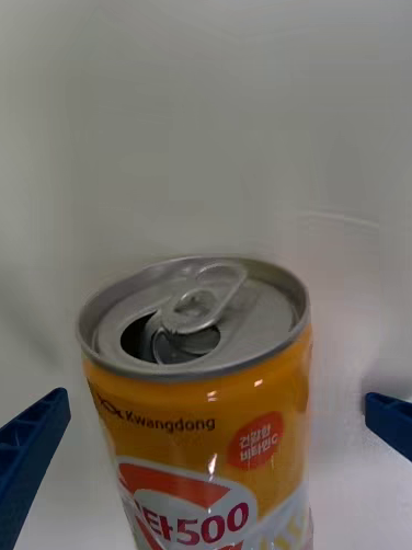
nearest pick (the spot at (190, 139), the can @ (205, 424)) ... the can @ (205, 424)
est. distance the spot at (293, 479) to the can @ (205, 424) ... 0.034 meters
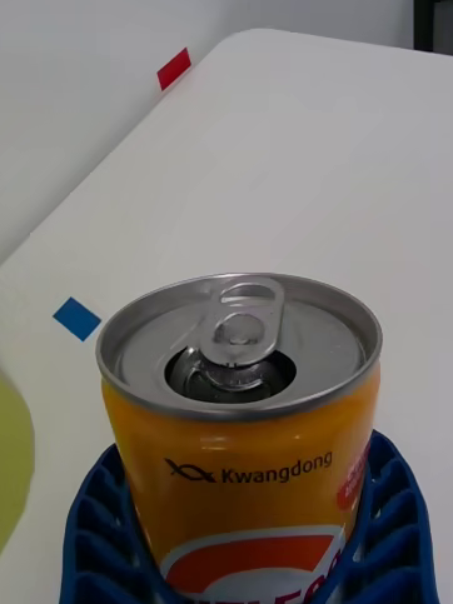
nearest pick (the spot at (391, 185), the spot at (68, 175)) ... the spot at (391, 185)
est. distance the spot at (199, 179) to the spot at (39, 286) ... 0.149 meters
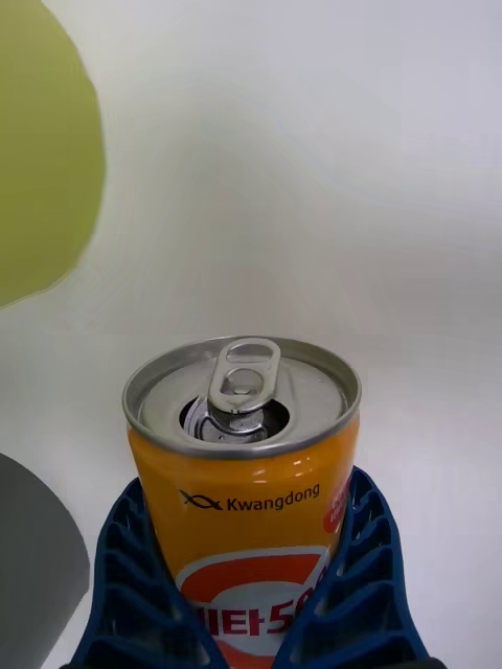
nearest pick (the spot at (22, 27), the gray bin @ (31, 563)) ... the spot at (22, 27)
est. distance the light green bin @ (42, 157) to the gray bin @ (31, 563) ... 0.233 meters
